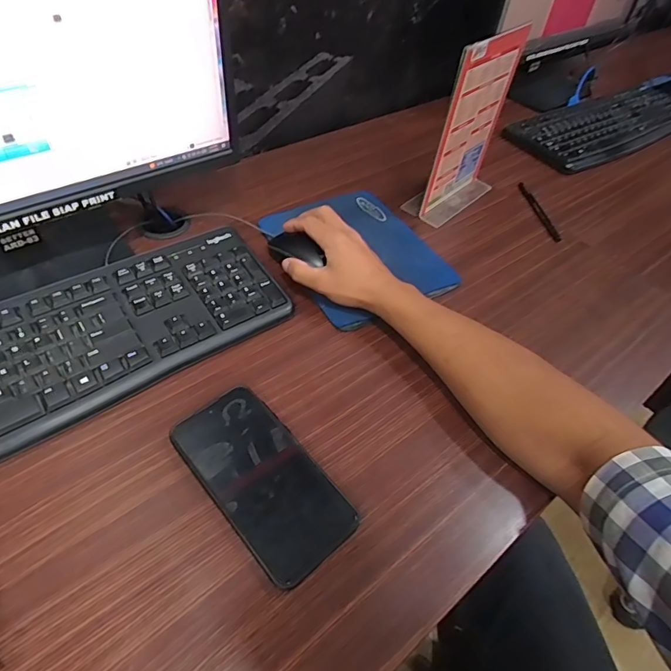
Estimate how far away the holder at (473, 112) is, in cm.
59.2
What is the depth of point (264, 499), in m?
0.37
